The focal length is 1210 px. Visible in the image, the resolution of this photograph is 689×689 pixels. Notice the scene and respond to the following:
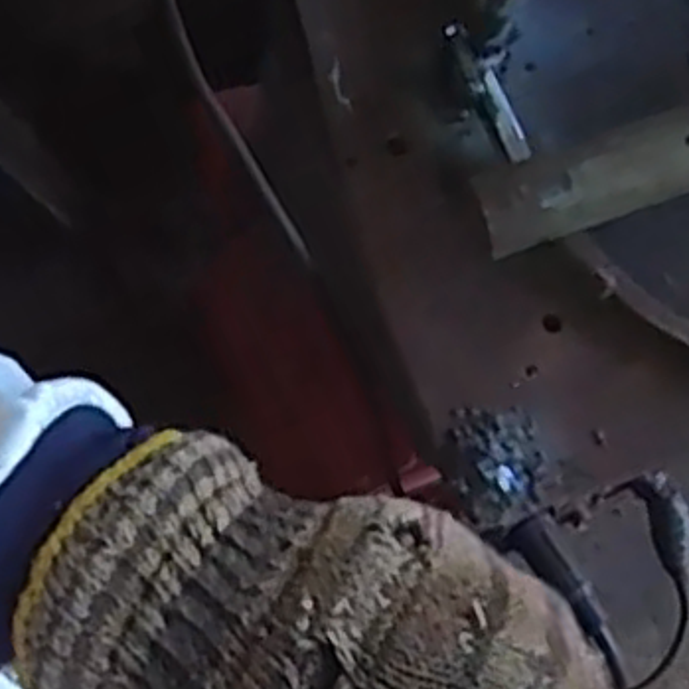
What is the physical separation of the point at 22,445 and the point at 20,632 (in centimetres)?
4.3

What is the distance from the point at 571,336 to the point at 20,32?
84.8cm

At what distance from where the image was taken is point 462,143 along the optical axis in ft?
1.629

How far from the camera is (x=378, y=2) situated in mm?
514

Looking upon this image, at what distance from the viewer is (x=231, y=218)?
1227 millimetres

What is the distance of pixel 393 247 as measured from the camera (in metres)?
0.485

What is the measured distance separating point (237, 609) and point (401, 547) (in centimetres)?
4.2

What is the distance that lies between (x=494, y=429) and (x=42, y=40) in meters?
0.864

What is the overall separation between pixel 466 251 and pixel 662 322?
82 mm

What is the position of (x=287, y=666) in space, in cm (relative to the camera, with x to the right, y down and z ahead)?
(-1.2, 7.1, 26.6)

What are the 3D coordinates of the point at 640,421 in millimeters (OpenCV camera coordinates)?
(114, 30, 456)

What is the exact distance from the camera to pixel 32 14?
1153 mm

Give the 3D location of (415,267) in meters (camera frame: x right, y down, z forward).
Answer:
(0.029, -0.031, 0.484)

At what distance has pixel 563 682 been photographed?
0.917ft

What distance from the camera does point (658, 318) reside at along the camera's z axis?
1.511ft

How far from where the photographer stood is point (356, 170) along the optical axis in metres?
0.504

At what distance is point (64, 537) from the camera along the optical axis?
0.280m
